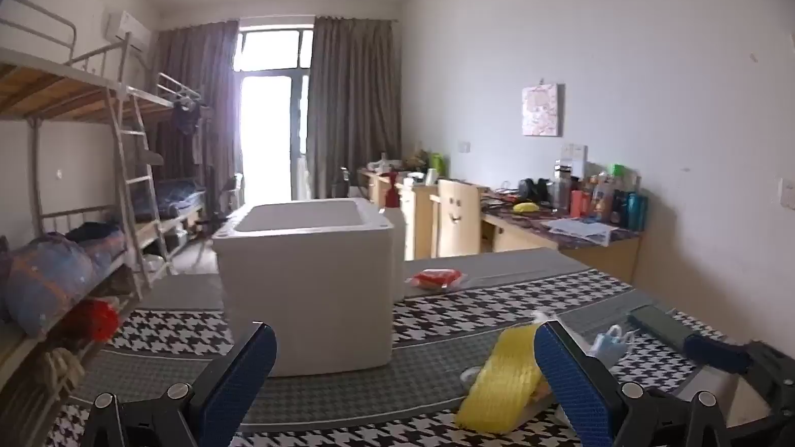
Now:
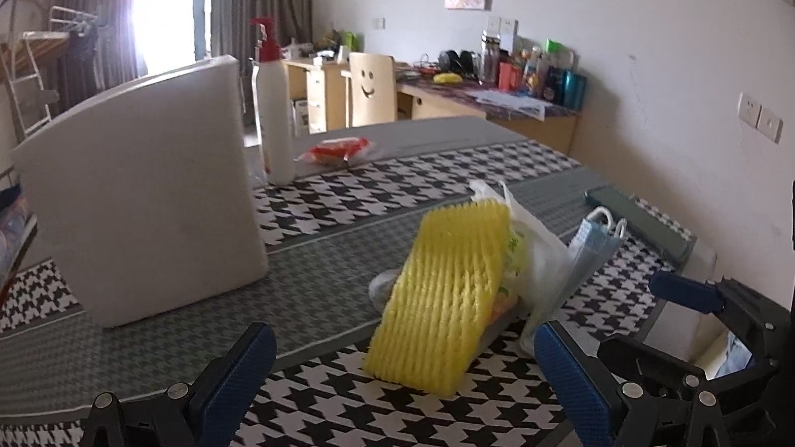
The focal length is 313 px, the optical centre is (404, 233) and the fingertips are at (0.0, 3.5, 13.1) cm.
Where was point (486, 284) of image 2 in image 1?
[534, 371]
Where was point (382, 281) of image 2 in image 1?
[469, 373]
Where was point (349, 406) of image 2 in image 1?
[442, 442]
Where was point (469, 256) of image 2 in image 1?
[526, 356]
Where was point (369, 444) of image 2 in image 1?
out of view
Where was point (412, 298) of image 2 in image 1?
[489, 380]
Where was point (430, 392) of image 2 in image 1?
[494, 438]
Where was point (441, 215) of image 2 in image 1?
[513, 332]
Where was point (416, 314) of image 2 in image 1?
[490, 389]
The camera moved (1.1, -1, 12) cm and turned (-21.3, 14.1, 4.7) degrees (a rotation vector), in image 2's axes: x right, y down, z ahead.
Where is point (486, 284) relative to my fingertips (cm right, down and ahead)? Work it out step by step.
Same point in image 1: (534, 371)
Lens distortion: too large to triangulate
Estimated depth ~ 15.8 cm
Right of the camera ~ 4.3 cm
Down from the camera ~ 2.7 cm
Offset = (right, down, depth) - fingertips = (4.3, 2.7, 15.8) - (0.0, 3.5, 13.1) = (4.3, -0.8, 2.7) cm
Between the fingers? no
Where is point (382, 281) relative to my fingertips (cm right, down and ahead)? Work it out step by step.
Same point in image 1: (469, 373)
Lens distortion: too large to triangulate
Estimated depth ~ 21.2 cm
Right of the camera = (x - centre x) * depth / focal length = (382 - 404) * 21.2 / 313 = -1.5 cm
Down from the camera = (y - centre y) * depth / focal length = (281 - 233) * 21.2 / 313 = 3.3 cm
Offset = (right, down, depth) - fingertips = (-1.5, 3.3, 21.2) - (0.0, 3.5, 13.1) = (-1.5, -0.2, 8.1) cm
Between the fingers? no
